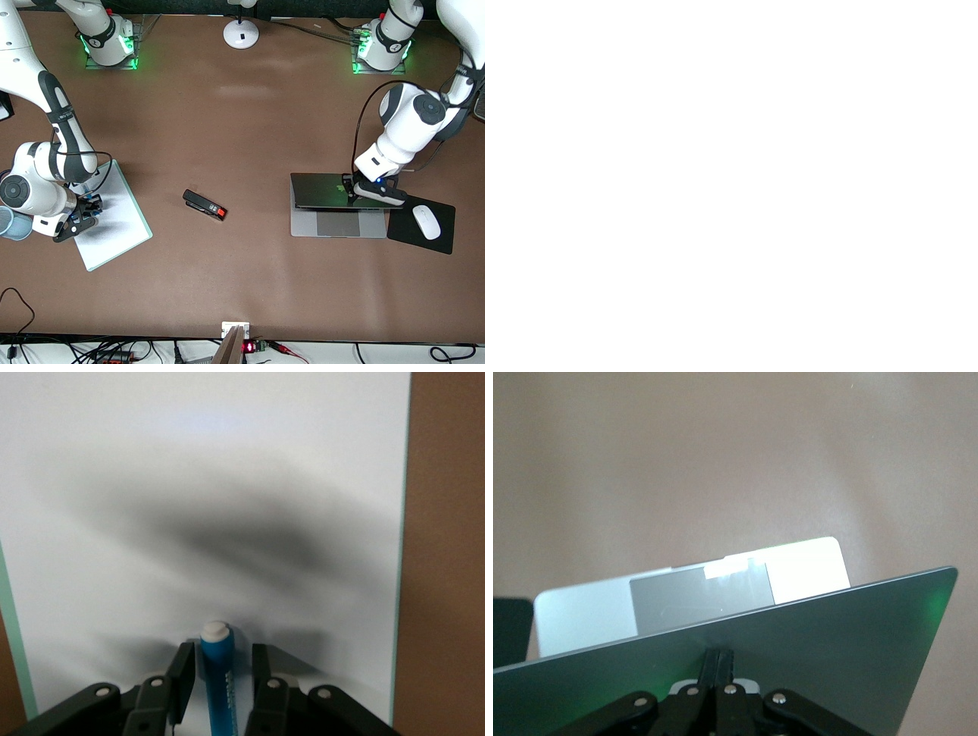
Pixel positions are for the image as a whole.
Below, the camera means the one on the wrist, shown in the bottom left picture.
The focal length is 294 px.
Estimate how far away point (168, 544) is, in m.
0.153
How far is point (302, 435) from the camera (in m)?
0.137
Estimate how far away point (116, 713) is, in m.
0.106
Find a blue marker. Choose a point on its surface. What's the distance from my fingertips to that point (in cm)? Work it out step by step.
Where the fingertips would meet: pixel (225, 662), depth: about 16.4 cm
Blue marker: pixel (220, 679), depth: about 15.2 cm
Ahead = object depth - fingertip depth = 15.2 - 16.4 = -1.2 cm
Right of the fingertips: about -0.1 cm
Down from the fingertips: about 0.5 cm
Total distance = sqrt(ahead^2 + right^2 + down^2) = sqrt((-1.2)^2 + (-0.1)^2 + 0.5^2) = 1.3 cm
